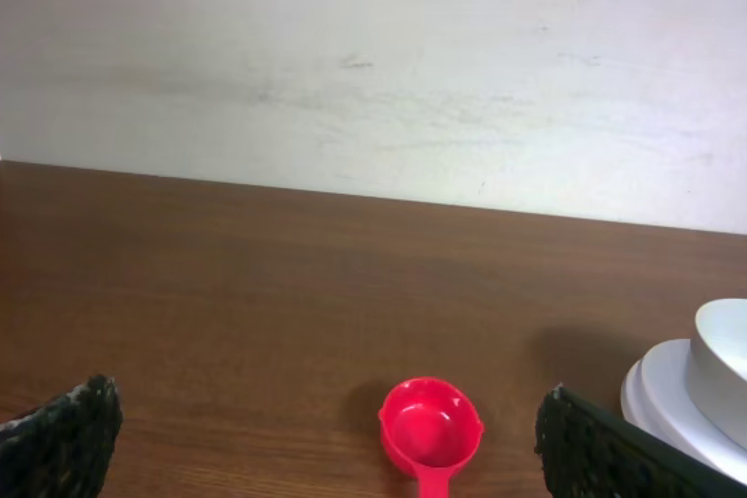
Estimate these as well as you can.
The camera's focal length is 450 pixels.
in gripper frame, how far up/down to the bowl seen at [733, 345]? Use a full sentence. The gripper's vertical error to the bowl seen at [733, 345], expressed in its own frame, is 12.0 cm down.
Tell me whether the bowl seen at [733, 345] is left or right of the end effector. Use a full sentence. Relative to my fingers, the bowl is on my right.
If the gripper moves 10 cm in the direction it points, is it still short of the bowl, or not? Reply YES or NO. YES.
